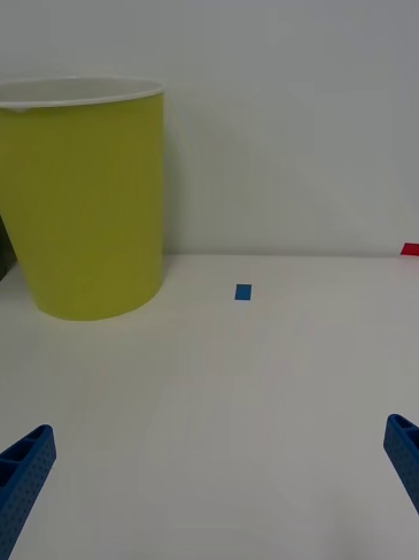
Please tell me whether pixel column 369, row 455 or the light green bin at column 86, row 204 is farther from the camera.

light green bin at column 86, row 204

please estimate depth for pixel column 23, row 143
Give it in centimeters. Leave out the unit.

39.6

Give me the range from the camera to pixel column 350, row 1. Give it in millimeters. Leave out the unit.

464

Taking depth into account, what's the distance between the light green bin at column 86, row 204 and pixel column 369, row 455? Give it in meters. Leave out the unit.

0.326

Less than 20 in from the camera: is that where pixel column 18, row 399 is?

yep

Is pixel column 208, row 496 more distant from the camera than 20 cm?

yep

